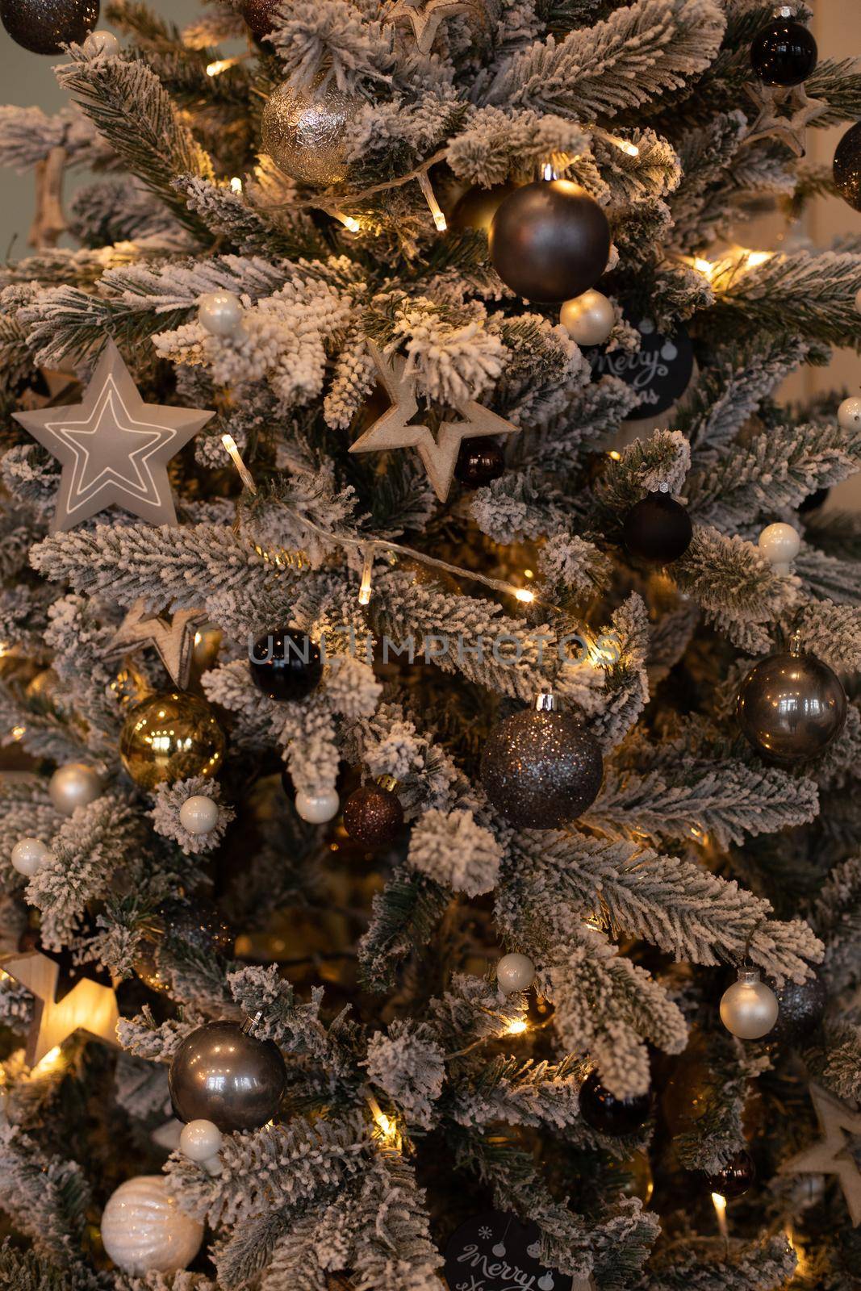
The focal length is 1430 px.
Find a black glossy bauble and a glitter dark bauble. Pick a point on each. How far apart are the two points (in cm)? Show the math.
Black glossy bauble: pixel (549, 240), depth: about 87.7 cm
Glitter dark bauble: pixel (541, 770), depth: about 92.4 cm
Gap across the image: about 32.9 cm
Depth gap = 92.4 - 87.7 = 4.7 cm
Total distance = sqrt(gap across the image^2 + depth gap^2) = sqrt(32.9^2 + 4.7^2) = 33.2 cm
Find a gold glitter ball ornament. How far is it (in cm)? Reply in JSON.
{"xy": [309, 132], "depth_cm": 96.2}
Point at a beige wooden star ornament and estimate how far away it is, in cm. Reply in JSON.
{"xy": [421, 434], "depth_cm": 95.8}
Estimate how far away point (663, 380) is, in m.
1.134
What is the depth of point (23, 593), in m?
1.182
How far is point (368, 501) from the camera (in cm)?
108.0
